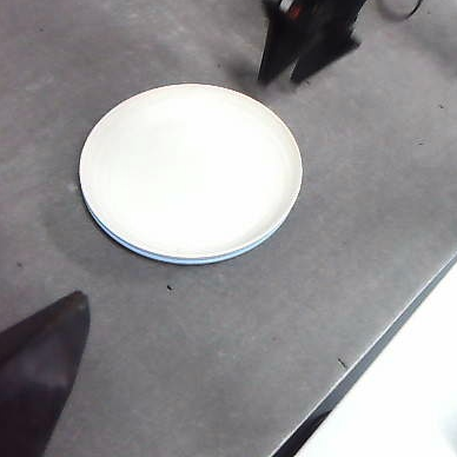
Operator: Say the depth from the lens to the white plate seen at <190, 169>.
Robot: About 0.517 m.
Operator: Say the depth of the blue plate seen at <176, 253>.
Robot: About 0.464 m.
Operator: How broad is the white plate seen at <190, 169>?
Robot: About 0.207 m.
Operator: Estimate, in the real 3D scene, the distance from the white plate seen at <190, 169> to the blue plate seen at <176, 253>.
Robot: About 0.091 m.
